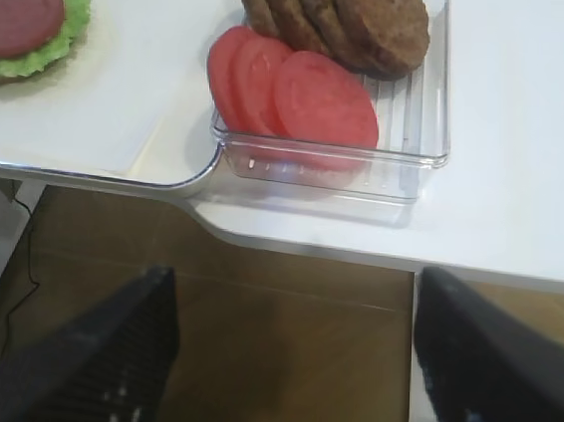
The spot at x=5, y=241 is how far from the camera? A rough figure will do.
About 116cm
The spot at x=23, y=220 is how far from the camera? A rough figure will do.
About 119cm
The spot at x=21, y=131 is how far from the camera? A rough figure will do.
About 34cm
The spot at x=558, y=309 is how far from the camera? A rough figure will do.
About 107cm
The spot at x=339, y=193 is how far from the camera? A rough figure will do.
About 31cm
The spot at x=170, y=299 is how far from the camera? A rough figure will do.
About 12cm
